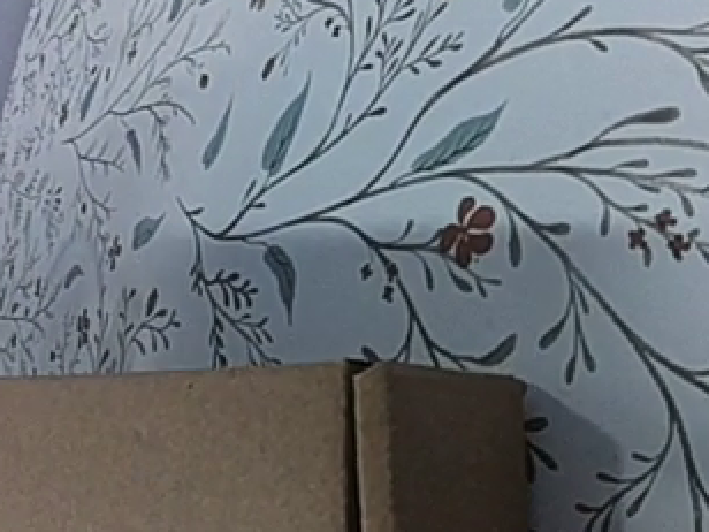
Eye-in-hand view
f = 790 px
1. What's the z-distance of the point at [21, 190] from the camera? I need it in inches.
20.4 inches.
2. What depth would a depth sensor at the camera report for the point at [549, 185]? I need it in inches.
5.9 inches.
3. Looking at this photo, would you say the point at [159, 1] is nearer to the camera than the point at [516, 100]?
Nope.
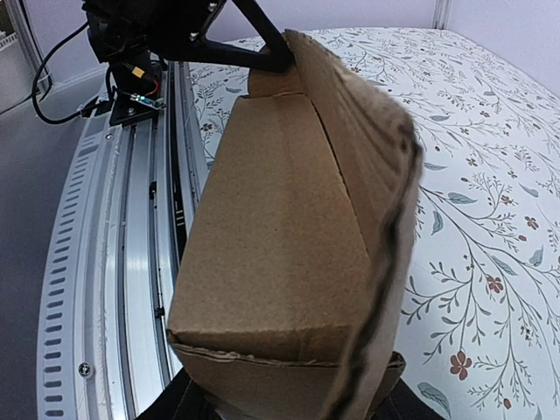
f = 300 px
4. What's the z-distance of the point at [298, 406] from the camera? I need it in inches.
2.7 inches.
5. What depth would a depth sensor at the camera report for the point at [461, 257]? I need it in inches.
8.0 inches.
6. Looking at this photo, would you say the point at [318, 183] is nearer to the camera than the point at [304, 407]?
Nope.
